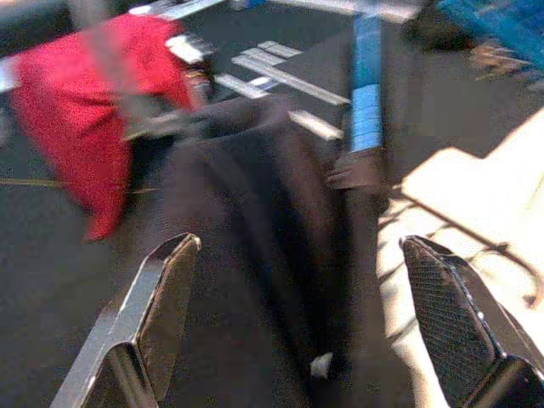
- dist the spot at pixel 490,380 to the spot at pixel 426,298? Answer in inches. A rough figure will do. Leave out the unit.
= 1
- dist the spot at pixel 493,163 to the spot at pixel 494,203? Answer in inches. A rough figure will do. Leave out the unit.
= 6
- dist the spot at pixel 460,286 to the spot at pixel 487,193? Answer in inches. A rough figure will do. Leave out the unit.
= 41
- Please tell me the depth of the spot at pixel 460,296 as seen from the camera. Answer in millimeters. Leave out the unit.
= 78
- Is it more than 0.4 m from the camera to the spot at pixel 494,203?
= Yes
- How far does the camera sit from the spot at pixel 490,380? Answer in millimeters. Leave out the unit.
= 66
